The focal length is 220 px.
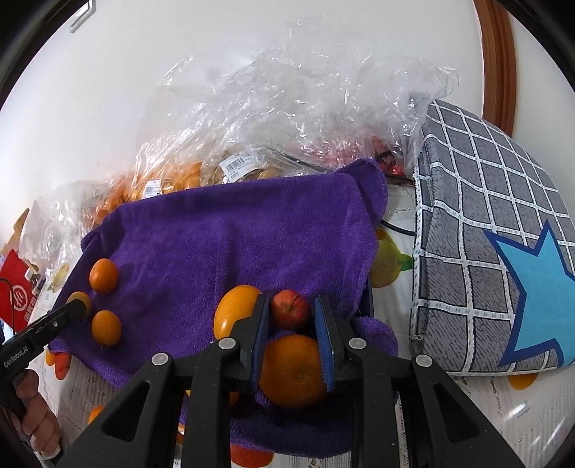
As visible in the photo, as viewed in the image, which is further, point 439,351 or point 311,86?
point 311,86

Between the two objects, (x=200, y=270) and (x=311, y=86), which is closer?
(x=200, y=270)

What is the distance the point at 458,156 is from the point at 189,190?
29.8 centimetres

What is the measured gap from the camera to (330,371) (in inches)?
2.66

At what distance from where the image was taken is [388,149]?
20.4 centimetres

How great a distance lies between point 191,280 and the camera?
18.0cm

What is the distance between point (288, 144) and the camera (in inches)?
9.60

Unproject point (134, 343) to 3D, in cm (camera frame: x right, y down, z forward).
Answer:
(-13.4, 8.4, 14.1)

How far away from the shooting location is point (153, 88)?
0.877 ft

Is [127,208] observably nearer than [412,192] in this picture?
No

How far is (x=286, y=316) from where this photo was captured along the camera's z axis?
0.114 m

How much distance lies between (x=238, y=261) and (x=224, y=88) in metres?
0.273

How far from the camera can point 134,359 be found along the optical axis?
0.425ft

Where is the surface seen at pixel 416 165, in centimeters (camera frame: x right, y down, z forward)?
(12.4, -7.8, 18.4)

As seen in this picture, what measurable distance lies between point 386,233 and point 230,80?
31.3cm

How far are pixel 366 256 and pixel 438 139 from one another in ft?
0.530

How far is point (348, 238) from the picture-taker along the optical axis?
15.8cm

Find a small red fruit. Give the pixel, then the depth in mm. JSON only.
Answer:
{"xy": [289, 308], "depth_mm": 115}
